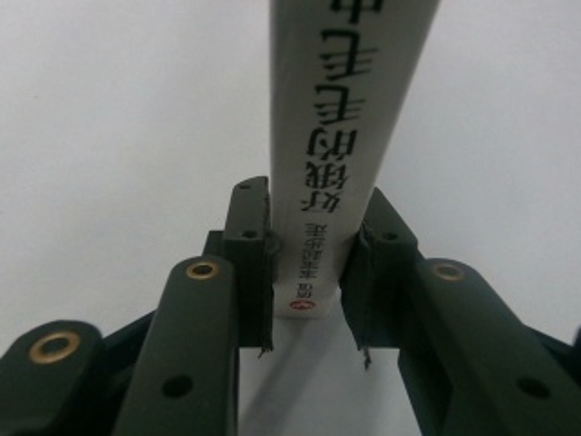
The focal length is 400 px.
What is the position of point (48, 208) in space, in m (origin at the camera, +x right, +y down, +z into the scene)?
(-0.079, -0.003, 0.125)

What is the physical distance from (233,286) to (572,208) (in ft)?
0.42

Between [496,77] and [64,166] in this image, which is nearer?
[64,166]

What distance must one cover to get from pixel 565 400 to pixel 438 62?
162 mm

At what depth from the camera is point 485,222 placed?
0.435 feet

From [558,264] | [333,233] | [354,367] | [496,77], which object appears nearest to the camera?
[333,233]

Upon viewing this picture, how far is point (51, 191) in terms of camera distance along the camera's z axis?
0.422 ft

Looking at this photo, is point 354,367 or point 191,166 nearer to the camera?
point 354,367

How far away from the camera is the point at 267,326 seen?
8.1 cm

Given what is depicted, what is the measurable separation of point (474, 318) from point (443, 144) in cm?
10.4

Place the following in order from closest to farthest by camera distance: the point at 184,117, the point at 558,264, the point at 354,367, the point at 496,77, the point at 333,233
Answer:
the point at 333,233, the point at 354,367, the point at 558,264, the point at 184,117, the point at 496,77

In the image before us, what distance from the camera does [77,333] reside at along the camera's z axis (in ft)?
0.20

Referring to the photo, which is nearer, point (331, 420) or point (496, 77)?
point (331, 420)

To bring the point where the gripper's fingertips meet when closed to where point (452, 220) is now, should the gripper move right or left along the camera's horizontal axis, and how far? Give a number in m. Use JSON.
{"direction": "right", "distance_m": 0.048}

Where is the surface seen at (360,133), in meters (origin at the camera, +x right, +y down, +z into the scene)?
(0.010, -0.013, 0.059)

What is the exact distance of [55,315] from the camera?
10.7 centimetres

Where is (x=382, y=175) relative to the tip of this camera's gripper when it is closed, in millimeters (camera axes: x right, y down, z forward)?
(26, -17, 29)

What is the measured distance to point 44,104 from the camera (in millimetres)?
150

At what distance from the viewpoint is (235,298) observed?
0.07 meters

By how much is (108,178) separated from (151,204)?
0.02 meters

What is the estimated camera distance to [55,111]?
5.84 inches

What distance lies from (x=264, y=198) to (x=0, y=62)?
0.493 feet

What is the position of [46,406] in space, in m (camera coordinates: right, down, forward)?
(-0.031, 0.024, 0.048)

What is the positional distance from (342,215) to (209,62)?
0.406 feet

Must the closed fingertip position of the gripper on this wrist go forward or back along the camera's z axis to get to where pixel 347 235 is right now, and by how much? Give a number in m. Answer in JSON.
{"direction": "back", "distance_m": 0.032}

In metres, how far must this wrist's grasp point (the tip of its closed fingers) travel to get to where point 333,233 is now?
0.03

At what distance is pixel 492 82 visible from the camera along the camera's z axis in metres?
0.17
